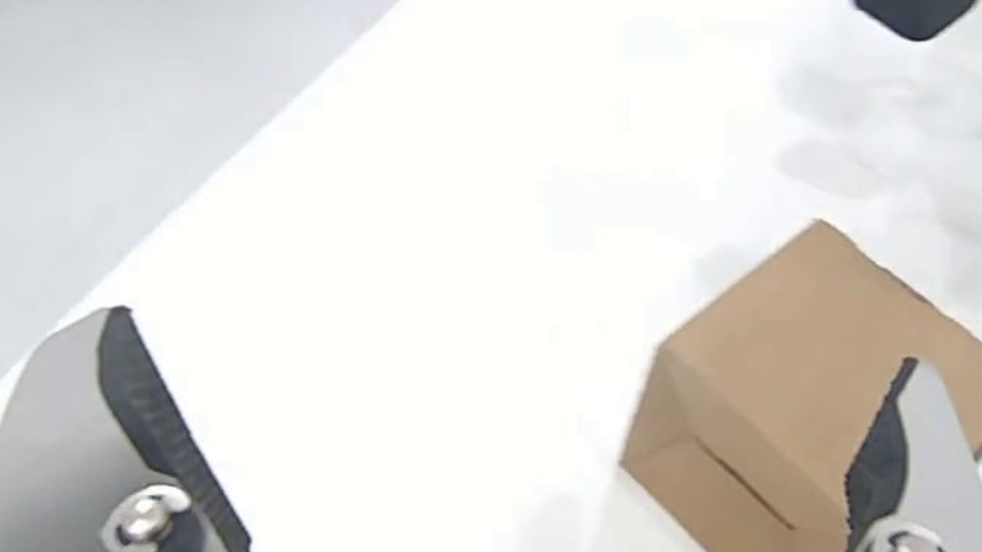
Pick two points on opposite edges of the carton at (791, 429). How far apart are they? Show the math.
Physical size ≈ 10.9 cm
Endpoints: (687, 534), (923, 298)
Size in pixels = √((923 - 687)² + (534 - 298)²) = 334 px
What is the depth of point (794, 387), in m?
0.20
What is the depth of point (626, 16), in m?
0.43
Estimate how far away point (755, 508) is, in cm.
21.2
